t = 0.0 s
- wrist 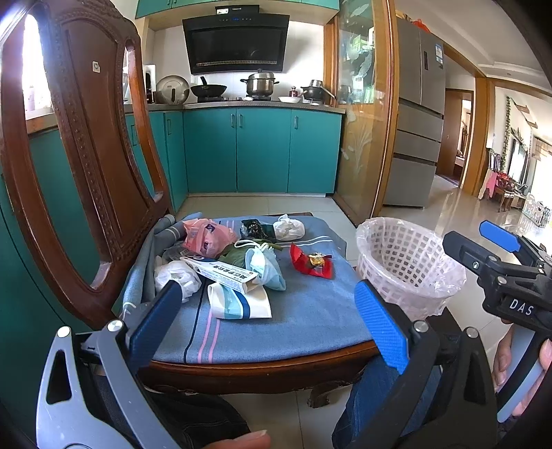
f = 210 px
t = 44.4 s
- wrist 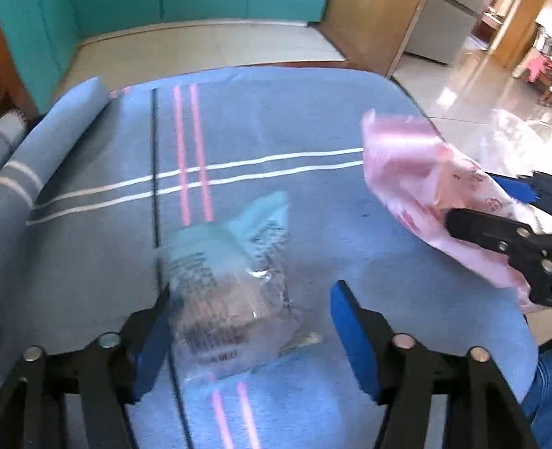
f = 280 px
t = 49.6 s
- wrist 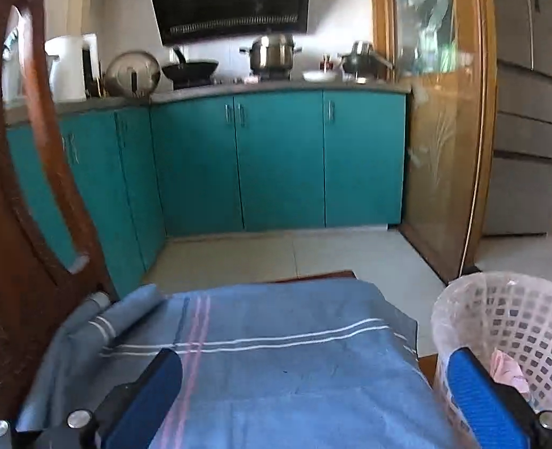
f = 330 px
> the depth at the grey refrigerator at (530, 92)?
It's about 124.9 centimetres away.
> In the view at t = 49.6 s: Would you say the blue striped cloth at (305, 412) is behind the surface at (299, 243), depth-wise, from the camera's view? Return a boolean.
False
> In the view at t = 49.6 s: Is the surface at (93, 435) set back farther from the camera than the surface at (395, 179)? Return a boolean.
False
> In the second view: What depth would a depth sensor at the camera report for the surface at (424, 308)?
It's 14.7 centimetres away.
